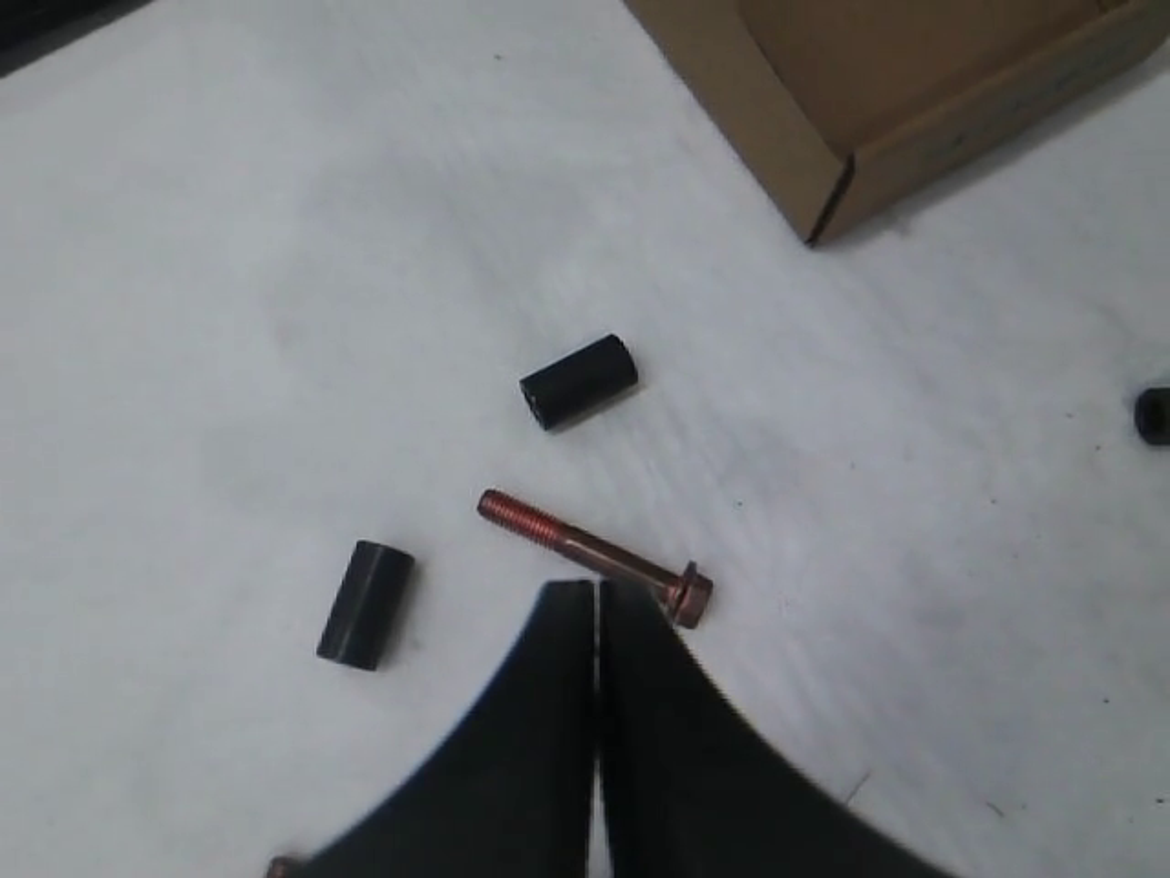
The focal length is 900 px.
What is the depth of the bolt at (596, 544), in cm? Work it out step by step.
True size ≈ 7.0 cm
Opposite edges: (498, 490), (706, 604)
Size in pixels = √((706 − 498)² + (604 − 490)²) = 237 px
Distance from the camera = focal length × true size / size in pixels = 900 × 7.0 / 237 = 26.6 cm
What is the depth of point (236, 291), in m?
0.293
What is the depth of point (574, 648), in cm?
9.5
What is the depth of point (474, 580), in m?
0.268
